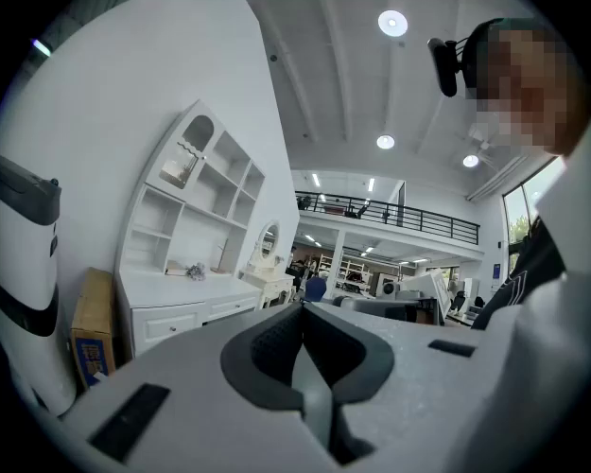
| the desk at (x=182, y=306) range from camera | 56 cm. |
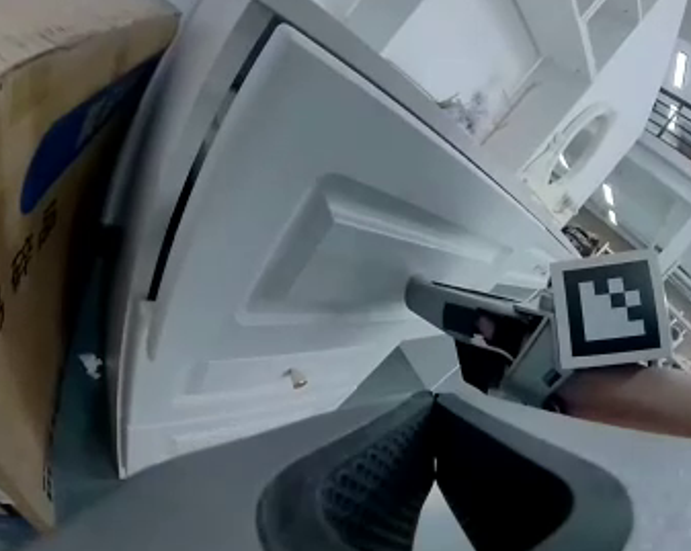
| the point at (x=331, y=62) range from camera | 14 cm. |
